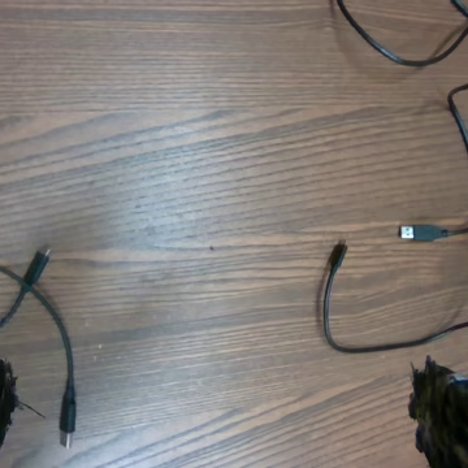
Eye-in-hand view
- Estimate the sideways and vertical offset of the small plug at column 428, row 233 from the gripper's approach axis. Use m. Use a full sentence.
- The in-plane displacement from the gripper axis to the small plug at column 428, row 233 amounts to 0.225 m to the right and 0.126 m down.
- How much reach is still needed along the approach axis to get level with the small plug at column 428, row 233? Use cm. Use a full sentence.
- For the fingertips to be even with the small plug at column 428, row 233, the arm must advance 33.9 cm.
